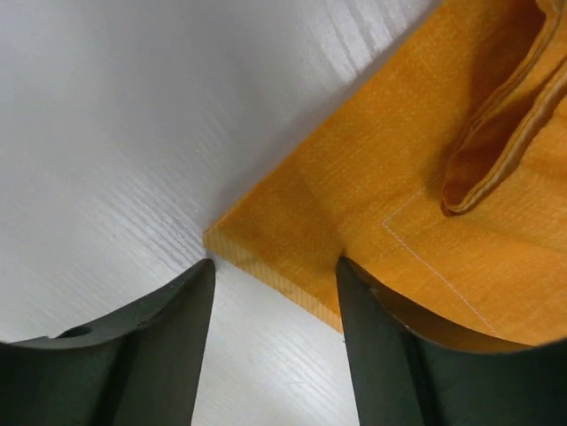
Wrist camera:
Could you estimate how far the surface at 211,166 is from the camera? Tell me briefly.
Around 12.5 cm.

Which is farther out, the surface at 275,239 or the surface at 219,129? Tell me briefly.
Looks like the surface at 275,239.

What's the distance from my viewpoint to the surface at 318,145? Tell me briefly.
Looks like 12.3 cm.

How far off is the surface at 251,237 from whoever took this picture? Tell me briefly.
It's roughly 14.0 cm from the lens.

